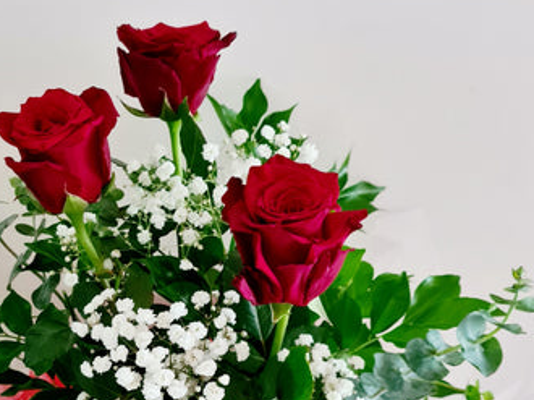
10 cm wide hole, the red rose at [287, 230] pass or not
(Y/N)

Y

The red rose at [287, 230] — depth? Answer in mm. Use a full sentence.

From the viewpoint of this photo, the red rose at [287, 230] is 621 mm away.

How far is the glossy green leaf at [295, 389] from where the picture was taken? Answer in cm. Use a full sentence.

In this image, the depth of the glossy green leaf at [295, 389] is roughly 67.5 cm.

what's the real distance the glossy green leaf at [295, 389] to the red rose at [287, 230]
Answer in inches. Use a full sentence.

The vector from the glossy green leaf at [295, 389] to the red rose at [287, 230] has a length of 3.8 in.

